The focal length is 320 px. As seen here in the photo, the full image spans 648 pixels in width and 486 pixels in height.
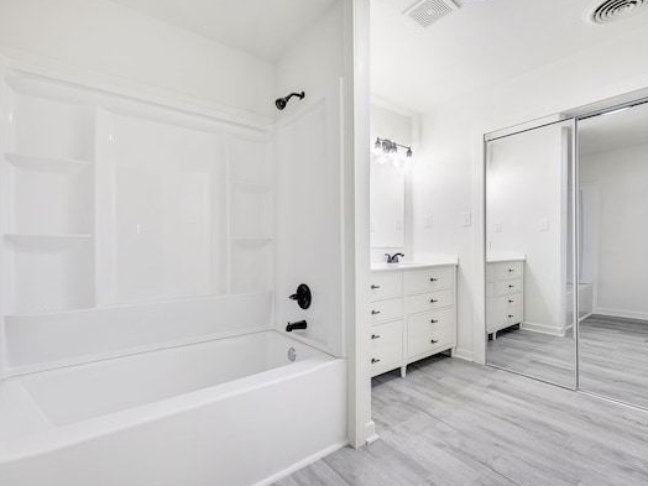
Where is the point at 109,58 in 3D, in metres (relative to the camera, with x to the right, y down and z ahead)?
(-1.15, -0.99, 1.68)

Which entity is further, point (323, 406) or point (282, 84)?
point (282, 84)

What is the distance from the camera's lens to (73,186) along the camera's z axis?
1.58m

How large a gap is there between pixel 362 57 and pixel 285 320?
1623 millimetres

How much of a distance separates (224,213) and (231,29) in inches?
44.1

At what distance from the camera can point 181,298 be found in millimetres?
1886

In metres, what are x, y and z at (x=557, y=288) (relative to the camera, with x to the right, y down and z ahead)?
(1.75, 0.34, 2.47)

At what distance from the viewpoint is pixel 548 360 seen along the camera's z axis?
2.53m

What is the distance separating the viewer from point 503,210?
272 cm

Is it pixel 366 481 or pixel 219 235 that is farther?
pixel 219 235

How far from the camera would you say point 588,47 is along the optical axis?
2217mm

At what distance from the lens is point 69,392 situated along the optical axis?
1.51 meters

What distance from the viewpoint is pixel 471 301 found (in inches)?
112

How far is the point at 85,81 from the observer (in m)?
1.57

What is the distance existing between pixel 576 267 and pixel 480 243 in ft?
2.15

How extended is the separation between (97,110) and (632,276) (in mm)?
3548

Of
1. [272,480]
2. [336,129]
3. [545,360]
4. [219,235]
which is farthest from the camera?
[545,360]

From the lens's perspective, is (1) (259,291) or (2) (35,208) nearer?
(2) (35,208)

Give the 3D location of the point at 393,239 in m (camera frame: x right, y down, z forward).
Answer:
(0.67, -0.04, 3.10)

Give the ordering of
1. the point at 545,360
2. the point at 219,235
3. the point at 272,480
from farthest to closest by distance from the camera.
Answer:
the point at 545,360, the point at 219,235, the point at 272,480

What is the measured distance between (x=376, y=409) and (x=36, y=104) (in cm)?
246

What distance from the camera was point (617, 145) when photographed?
2.28 m

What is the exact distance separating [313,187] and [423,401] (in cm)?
156
